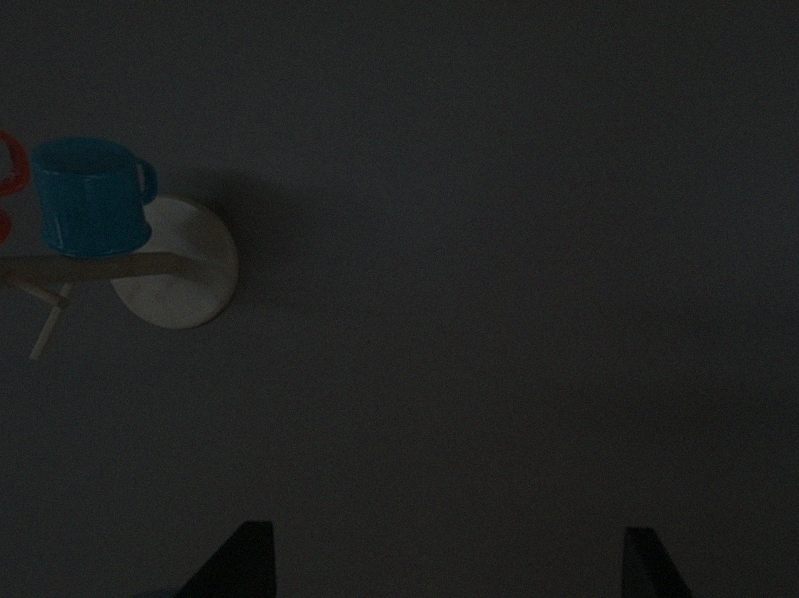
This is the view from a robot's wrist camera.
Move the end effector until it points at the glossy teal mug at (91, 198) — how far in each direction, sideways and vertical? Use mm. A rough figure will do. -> 280 left, 140 up
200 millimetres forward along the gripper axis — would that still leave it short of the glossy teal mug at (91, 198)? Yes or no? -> yes
